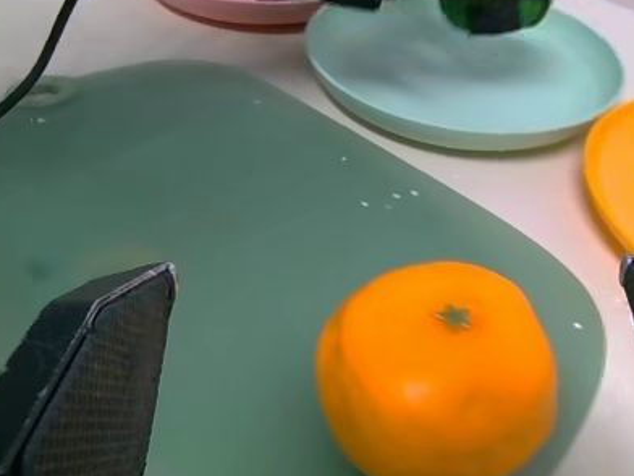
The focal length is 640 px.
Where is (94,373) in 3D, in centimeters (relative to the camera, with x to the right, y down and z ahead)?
(-2.5, 1.5, 7.1)

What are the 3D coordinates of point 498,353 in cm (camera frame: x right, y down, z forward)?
(4.9, 3.1, 16.9)

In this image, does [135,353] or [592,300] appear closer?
[135,353]

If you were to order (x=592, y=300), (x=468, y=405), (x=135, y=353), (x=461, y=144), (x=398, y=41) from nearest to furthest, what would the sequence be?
1. (x=135, y=353)
2. (x=468, y=405)
3. (x=592, y=300)
4. (x=461, y=144)
5. (x=398, y=41)

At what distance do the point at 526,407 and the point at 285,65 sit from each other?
0.293m

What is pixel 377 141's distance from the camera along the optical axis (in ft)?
1.132

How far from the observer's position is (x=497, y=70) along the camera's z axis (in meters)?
0.403

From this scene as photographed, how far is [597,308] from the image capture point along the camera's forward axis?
259mm

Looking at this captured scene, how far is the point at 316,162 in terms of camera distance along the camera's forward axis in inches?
12.87

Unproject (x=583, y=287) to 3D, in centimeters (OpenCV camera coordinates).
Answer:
(11.3, 2.1, 26.8)

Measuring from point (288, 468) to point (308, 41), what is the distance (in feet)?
0.909

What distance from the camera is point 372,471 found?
0.592 feet

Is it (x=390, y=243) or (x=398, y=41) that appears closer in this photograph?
(x=390, y=243)

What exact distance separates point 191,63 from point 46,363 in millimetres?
355

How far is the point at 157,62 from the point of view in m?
0.397

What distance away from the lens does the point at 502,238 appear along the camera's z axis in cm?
29.0

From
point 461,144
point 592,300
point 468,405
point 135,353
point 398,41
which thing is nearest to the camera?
point 135,353

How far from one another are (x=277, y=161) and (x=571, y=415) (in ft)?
0.600

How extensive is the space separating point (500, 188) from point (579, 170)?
0.049m

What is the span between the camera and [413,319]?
0.583 ft

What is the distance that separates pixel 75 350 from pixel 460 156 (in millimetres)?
295

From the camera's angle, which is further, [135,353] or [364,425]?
[364,425]

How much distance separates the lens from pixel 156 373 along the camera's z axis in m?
0.091
